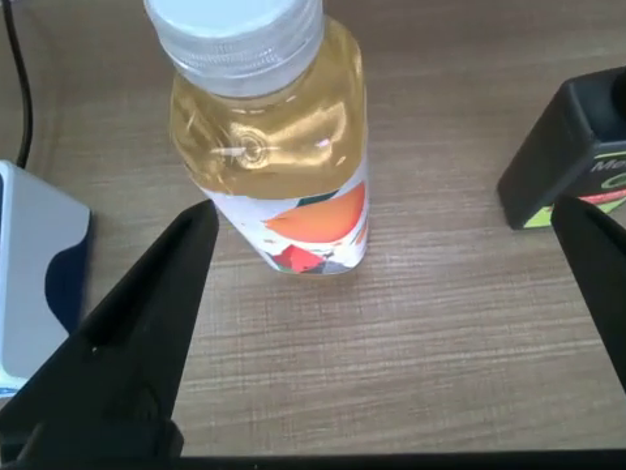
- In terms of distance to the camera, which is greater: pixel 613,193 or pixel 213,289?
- Pixel 213,289.
